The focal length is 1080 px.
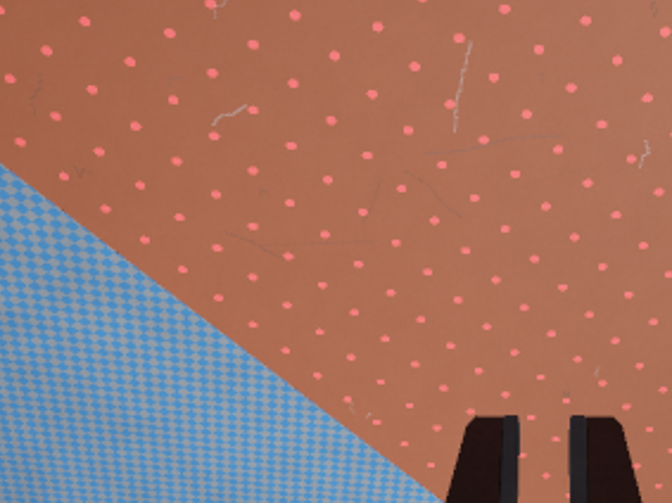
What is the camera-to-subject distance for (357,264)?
209 millimetres

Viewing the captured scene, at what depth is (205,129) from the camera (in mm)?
193

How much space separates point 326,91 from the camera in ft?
0.602

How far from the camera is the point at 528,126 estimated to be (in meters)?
0.182

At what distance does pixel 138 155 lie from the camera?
199 mm
